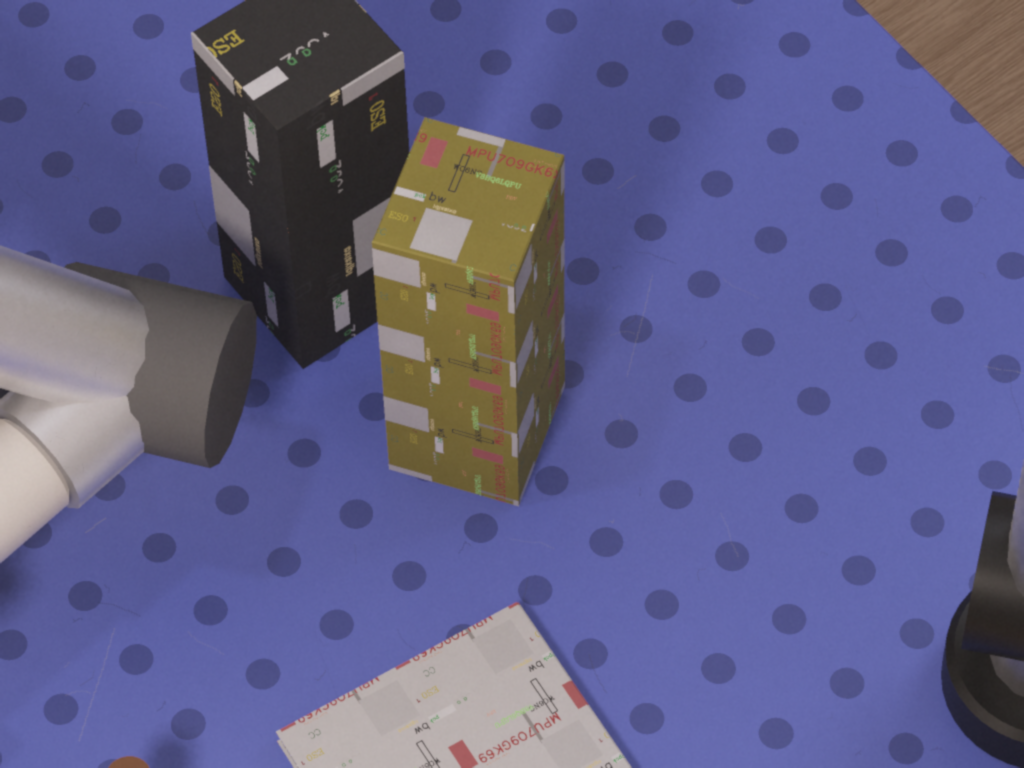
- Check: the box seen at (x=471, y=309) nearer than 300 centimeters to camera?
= Yes.
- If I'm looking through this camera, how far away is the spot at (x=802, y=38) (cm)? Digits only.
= 218
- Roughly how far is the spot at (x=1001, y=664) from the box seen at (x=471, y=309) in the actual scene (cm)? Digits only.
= 31
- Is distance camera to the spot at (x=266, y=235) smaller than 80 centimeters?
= No.
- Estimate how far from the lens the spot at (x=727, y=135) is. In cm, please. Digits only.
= 215
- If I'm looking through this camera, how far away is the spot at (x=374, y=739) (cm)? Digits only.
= 195
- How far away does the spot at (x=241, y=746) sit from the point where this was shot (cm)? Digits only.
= 197
